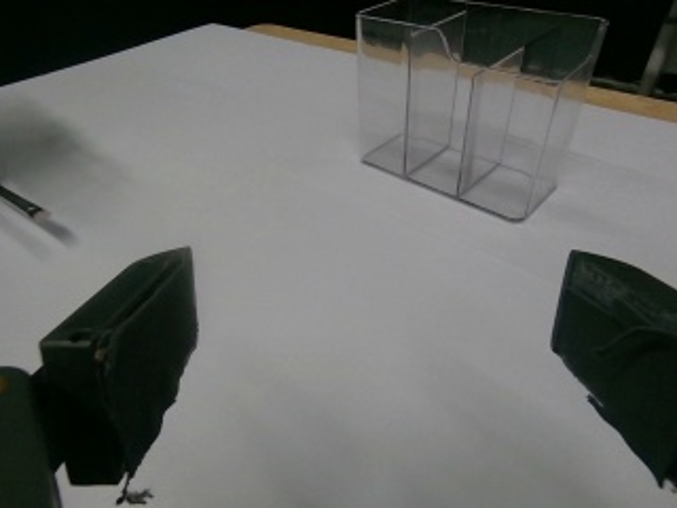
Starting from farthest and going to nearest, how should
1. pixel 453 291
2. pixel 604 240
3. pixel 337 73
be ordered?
pixel 337 73, pixel 604 240, pixel 453 291

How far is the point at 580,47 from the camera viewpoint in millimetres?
262

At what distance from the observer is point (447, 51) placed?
0.827 feet

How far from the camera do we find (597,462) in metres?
0.169

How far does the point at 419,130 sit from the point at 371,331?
13.8 cm

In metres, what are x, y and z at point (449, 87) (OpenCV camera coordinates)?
(0.063, -0.094, 0.261)

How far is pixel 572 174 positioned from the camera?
316 mm

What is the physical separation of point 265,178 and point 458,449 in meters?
0.224

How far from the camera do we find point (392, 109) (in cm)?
29.4

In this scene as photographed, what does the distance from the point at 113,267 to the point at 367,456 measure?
0.181 m

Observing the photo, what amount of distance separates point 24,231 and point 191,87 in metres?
0.247

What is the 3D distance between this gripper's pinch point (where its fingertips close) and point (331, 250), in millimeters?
154

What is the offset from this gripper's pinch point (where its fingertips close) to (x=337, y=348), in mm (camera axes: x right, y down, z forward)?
(-7, 37, 101)

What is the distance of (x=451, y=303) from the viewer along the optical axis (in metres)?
0.231

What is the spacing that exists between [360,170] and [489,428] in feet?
0.671

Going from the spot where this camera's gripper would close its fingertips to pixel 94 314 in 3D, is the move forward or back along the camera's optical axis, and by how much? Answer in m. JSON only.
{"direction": "back", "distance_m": 0.044}

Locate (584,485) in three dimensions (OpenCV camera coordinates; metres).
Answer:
(0.087, 0.082, 0.163)

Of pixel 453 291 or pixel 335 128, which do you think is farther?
pixel 335 128

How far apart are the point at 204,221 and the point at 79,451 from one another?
23.7 centimetres

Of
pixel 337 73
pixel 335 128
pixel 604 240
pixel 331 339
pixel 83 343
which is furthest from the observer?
pixel 337 73

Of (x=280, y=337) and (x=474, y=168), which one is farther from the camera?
(x=474, y=168)

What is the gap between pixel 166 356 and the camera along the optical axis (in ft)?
0.263

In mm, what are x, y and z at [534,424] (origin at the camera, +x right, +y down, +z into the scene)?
(77, 67, 181)

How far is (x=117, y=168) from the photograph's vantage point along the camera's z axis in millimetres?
353

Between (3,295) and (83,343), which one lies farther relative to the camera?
(3,295)

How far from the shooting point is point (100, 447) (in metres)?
0.067

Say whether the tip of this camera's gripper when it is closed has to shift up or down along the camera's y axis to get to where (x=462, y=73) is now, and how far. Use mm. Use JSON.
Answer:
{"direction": "up", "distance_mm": 105}
